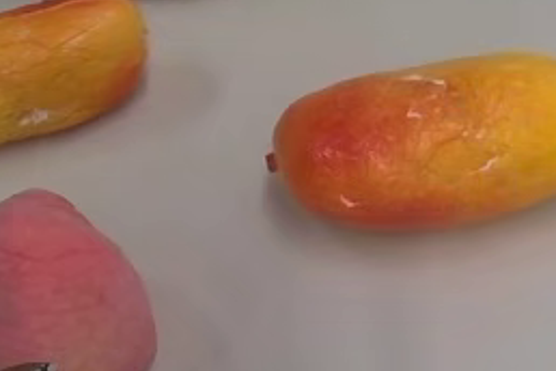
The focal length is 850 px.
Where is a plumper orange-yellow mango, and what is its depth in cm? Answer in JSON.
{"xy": [453, 136], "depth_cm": 25.3}
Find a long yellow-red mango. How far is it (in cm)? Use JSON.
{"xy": [5, 78], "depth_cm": 29.8}
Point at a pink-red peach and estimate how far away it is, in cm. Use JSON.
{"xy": [54, 298], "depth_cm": 23.6}
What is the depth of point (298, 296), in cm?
27.9
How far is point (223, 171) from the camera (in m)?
0.32
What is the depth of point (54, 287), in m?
0.24
